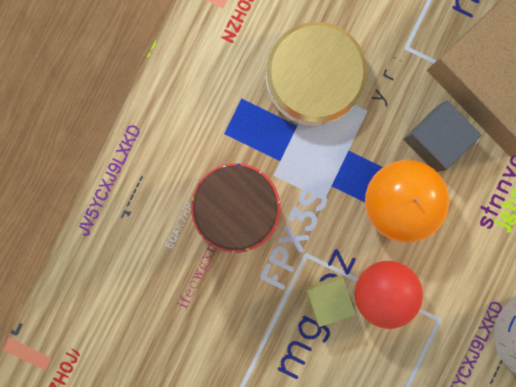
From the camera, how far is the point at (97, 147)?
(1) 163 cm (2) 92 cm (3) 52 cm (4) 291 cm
(1) 163 cm
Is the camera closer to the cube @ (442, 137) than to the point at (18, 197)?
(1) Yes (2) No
(1) Yes
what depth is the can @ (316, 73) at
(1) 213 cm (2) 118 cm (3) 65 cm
(3) 65 cm
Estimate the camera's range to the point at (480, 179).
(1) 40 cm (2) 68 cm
(2) 68 cm
